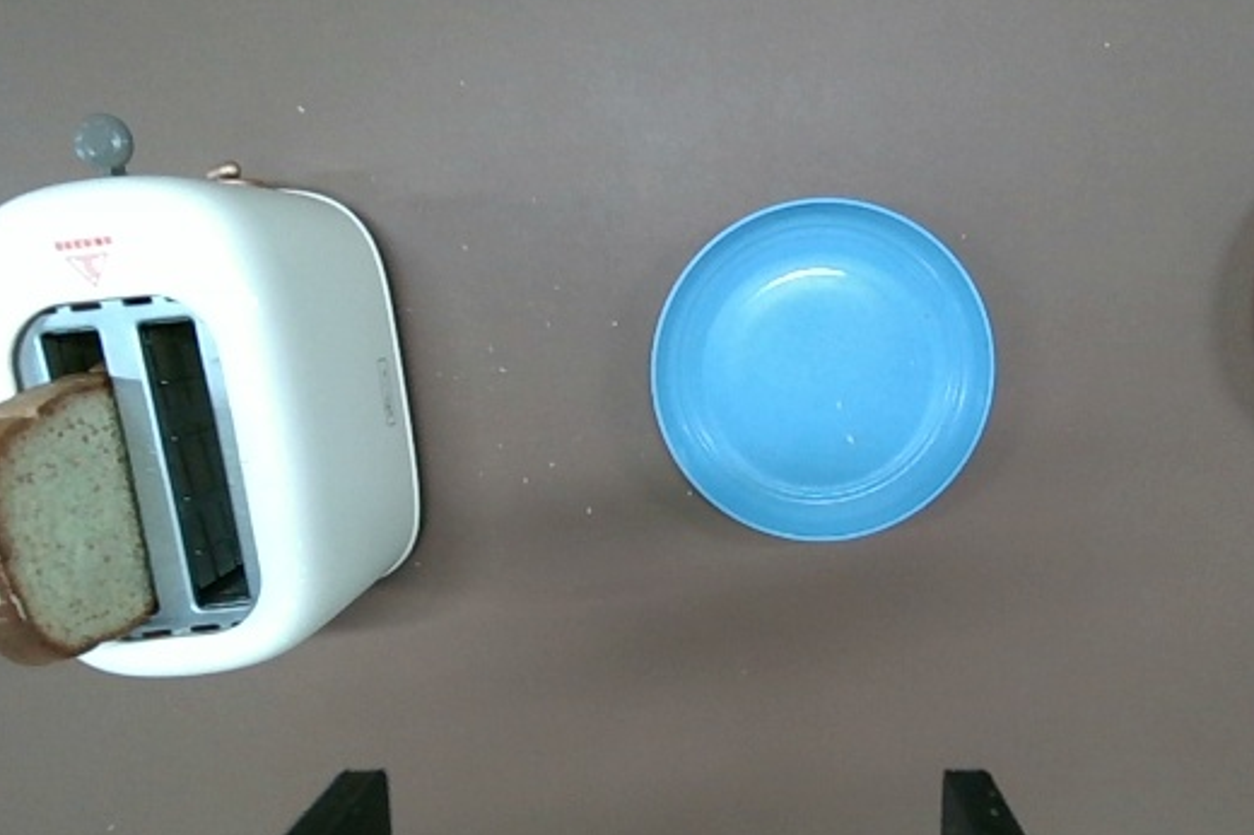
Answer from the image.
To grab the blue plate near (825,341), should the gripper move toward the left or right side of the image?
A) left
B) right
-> B) right
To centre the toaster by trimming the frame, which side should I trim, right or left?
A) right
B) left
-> A) right
